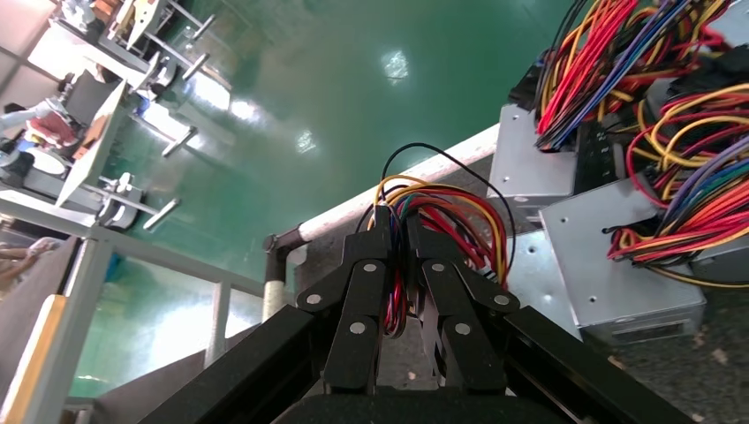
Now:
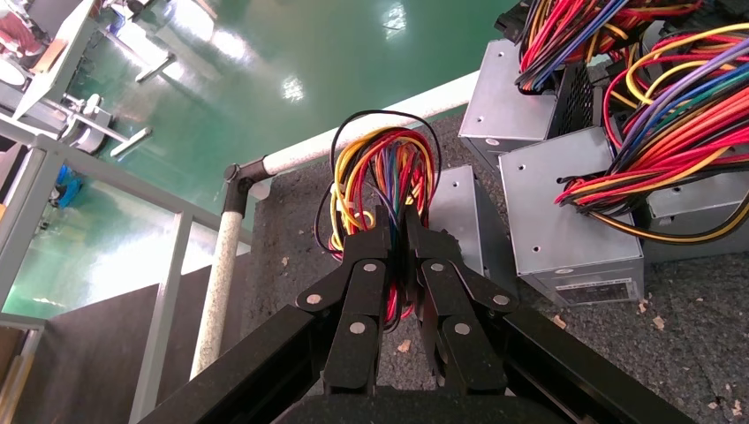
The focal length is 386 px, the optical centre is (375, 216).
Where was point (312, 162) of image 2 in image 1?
[344, 224]
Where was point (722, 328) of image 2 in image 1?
out of view
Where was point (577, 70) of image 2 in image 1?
[589, 125]
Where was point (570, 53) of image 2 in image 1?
[583, 116]
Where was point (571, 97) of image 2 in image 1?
[587, 149]
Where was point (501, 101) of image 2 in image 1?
[523, 161]
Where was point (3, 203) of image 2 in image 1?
[63, 294]
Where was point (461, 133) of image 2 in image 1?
[490, 194]
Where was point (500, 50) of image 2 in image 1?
[514, 114]
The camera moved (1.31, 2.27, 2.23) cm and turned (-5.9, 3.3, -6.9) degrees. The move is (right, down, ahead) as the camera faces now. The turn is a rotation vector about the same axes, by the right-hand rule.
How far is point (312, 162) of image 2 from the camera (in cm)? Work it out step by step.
Same point in image 1: (344, 224)
Lens distortion: small
With the camera's turn undone = (344, 224) rotated by (5.9, -3.3, 6.9) degrees = (323, 179)
Parallax in y = 179 - 162 = 17 px
Pixels from centre = 179 - 216 = -37 px
Depth = (focal length × move down - pixels from centre × move ahead) / parallax = (386 × 2.27 - (-37) × 2.23) / 17 = (876.22 - (-82.51)) / 17 = 958.73 / 17 = 56.4 cm
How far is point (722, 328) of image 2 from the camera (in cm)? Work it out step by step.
Same point in image 1: out of view, so can't triangulate
Depth ≈ 27.2 cm
